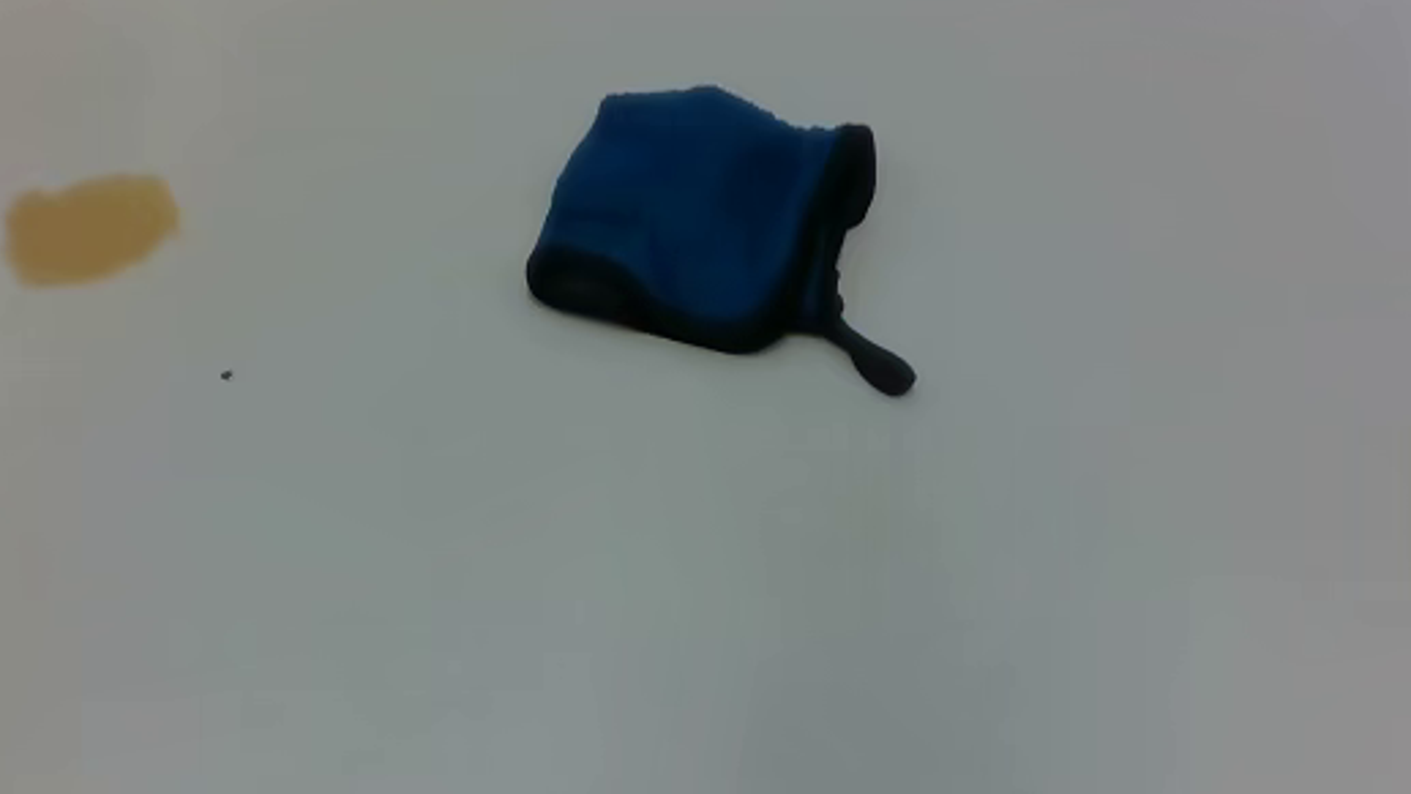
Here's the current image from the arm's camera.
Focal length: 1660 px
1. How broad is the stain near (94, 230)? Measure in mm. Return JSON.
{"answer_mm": 65}
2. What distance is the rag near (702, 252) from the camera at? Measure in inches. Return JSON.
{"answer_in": 24.3}
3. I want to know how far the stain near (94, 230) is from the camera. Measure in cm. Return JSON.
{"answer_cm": 63.8}
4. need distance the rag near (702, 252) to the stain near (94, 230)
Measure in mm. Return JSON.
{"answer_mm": 232}
